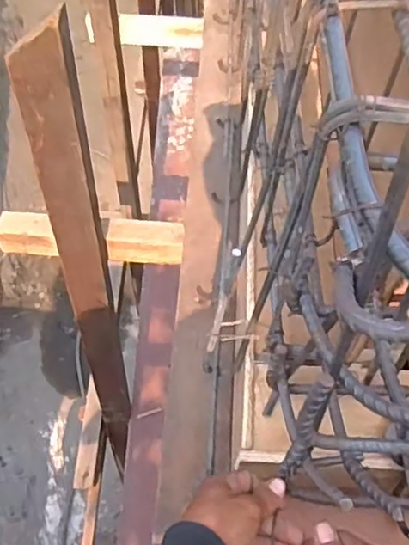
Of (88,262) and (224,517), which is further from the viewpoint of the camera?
(88,262)

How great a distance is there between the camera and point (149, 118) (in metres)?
2.199

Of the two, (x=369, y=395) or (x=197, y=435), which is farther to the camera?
(x=197, y=435)

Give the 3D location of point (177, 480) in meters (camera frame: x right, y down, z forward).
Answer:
(-0.032, 0.240, 0.704)

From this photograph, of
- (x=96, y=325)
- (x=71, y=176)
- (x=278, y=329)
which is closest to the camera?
(x=278, y=329)

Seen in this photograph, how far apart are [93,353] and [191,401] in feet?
1.927

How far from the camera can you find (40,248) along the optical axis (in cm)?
106.5

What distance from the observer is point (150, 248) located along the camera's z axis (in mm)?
1036

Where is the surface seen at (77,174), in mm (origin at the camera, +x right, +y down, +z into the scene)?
(-175, -135, 820)

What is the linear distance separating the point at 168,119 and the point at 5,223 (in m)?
1.182

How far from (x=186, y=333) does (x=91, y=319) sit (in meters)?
0.396

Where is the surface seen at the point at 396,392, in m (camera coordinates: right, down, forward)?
(0.143, 0.089, 0.460)

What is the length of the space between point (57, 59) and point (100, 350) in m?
0.732

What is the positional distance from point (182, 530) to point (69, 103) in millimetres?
506

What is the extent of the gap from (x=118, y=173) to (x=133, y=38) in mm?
393

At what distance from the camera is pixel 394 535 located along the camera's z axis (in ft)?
2.230

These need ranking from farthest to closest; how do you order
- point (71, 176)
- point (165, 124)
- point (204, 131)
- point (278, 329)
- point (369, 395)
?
point (165, 124)
point (204, 131)
point (71, 176)
point (278, 329)
point (369, 395)

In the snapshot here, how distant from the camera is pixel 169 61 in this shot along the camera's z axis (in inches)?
87.92

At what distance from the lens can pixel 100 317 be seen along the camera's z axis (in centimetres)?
113.6

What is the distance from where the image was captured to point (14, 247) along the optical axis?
1061 millimetres

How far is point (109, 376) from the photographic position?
142.4 centimetres

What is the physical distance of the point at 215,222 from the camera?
91.3 cm

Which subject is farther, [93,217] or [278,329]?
[93,217]
